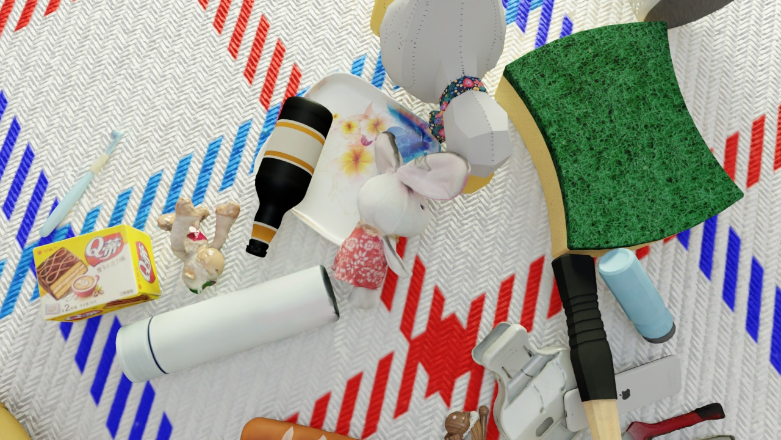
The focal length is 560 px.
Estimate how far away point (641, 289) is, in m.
0.581
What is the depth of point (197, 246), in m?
0.590
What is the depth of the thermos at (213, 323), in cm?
61.2
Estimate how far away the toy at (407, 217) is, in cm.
59.9
